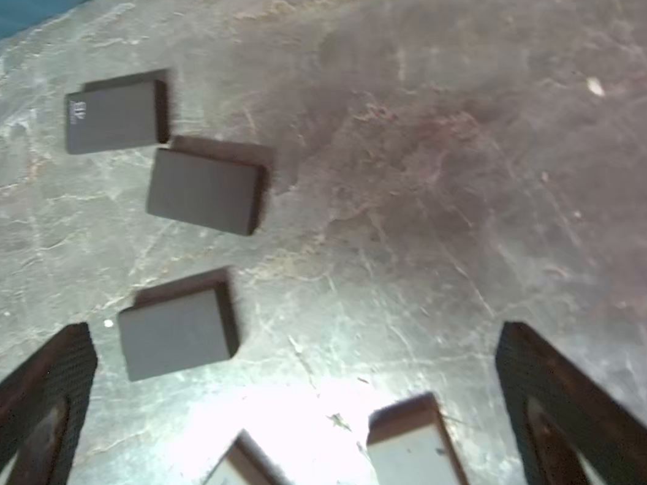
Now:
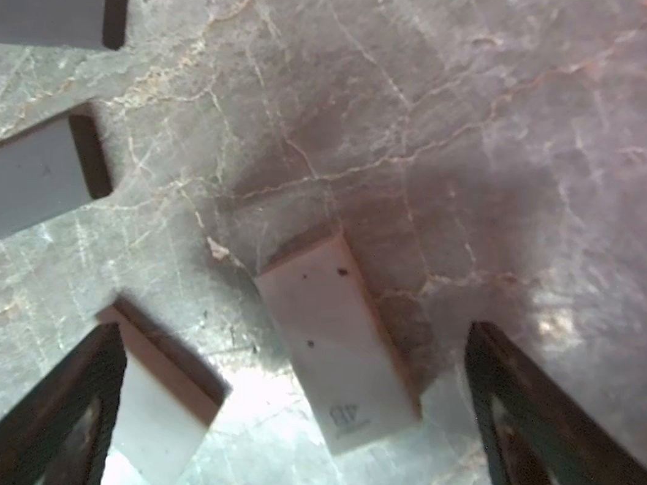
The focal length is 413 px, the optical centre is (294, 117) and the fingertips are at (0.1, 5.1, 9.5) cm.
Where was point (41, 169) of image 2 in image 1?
[189, 330]
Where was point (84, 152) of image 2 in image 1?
[224, 317]
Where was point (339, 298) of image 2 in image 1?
[436, 474]
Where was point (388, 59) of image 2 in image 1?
[475, 273]
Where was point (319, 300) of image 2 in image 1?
[420, 474]
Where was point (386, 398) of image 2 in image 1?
out of view
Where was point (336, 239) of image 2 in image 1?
[434, 424]
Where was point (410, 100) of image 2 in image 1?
[493, 309]
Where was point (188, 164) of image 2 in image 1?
[306, 333]
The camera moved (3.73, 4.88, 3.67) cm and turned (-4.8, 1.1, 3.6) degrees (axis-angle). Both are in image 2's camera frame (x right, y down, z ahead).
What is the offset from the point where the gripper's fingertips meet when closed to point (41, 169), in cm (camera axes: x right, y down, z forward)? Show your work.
In image 1: (189, 330)
Lens distortion: small
Corrected for the turn = (189, 330) rotated by (4.8, -1.1, -3.6) degrees = (197, 295)
Disparity in x = 197 - 41 = 156 px
Pixels from centre = 197 - 294 = -97 px
Depth = (focal length × move right - pixels from centre × move ahead) / disparity = (413 × 3.73 - (-97) × 3.67) / 156 = (1540.49 - (-355.99)) / 156 = 1896.48 / 156 = 12.2 cm
Right of the camera = (x - centre x) × depth / focal length = (41 - 294) × 12.2 / 413 = -7.5 cm
Down from the camera = (y - centre y) × depth / focal length = (169 - 117) × 12.2 / 413 = 1.5 cm
Offset = (right, down, depth) - fingertips = (-7.5, 1.5, 12.2) - (0.1, 5.1, 9.5) = (-7.6, -3.6, 2.7) cm
Would closing now pinch that exact spot? no
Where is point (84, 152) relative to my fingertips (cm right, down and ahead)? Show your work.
In image 1: (224, 317)
Lens distortion: small
Corrected for the turn = (224, 317) rotated by (4.8, -1.1, -3.6) degrees = (230, 280)
Disparity in x = 230 - 84 = 146 px
Pixels from centre = 230 - 294 = -64 px
Depth = (focal length × move right - pixels from centre × move ahead) / disparity = (413 × 3.73 - (-64) × 3.67) / 146 = (1540.49 - (-234.88)) / 146 = 1775.37 / 146 = 12.2 cm
Right of the camera = (x - centre x) × depth / focal length = (84 - 294) × 12.2 / 413 = -6.2 cm
Down from the camera = (y - centre y) × depth / focal length = (152 - 117) × 12.2 / 413 = 1.0 cm
Offset = (right, down, depth) - fingertips = (-6.2, 1.0, 12.2) - (0.1, 5.1, 9.5) = (-6.3, -4.1, 2.7) cm
Would closing now pinch that exact spot? no
